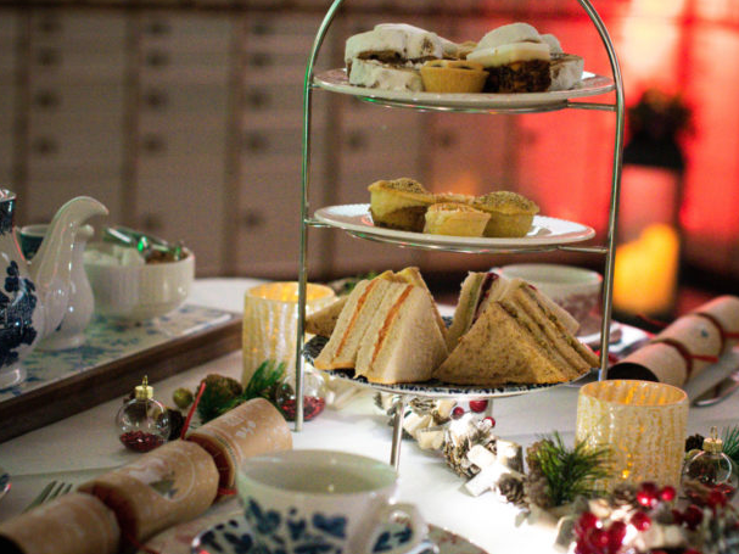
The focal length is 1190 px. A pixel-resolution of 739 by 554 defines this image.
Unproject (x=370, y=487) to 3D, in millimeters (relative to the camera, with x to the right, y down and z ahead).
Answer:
(1, 158, 891)

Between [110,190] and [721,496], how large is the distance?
3370mm

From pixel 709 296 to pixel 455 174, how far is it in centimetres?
121

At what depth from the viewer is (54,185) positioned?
392 cm

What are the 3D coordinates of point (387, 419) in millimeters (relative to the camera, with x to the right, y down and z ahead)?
(21, 160, 1334)

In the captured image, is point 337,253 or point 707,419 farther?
point 337,253

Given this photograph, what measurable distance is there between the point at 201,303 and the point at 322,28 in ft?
2.16

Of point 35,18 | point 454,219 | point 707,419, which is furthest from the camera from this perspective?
point 35,18

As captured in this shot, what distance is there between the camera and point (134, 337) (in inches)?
57.6

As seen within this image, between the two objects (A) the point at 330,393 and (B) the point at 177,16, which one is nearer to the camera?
(A) the point at 330,393

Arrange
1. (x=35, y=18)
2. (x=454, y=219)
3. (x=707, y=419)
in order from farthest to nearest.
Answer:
(x=35, y=18) → (x=707, y=419) → (x=454, y=219)

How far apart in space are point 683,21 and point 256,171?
6.80 feet

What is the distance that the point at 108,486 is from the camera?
951mm

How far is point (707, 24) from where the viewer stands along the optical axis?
4981mm

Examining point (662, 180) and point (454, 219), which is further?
point (662, 180)

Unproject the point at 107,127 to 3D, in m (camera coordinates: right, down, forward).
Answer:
(-0.87, -0.50, 3.99)

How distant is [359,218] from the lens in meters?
1.24

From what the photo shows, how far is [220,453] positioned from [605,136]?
3962mm

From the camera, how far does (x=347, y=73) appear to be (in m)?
1.26

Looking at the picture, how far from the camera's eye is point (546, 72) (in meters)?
1.15

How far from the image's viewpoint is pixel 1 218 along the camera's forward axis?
1.21 m

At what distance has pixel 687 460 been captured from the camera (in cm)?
112

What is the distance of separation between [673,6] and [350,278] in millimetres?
3816
